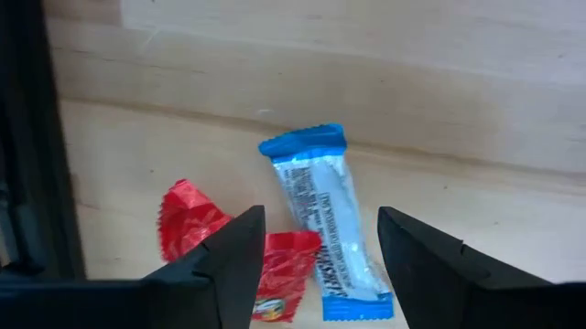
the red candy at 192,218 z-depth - 0.12 meters.
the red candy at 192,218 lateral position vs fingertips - 0.05 meters left.
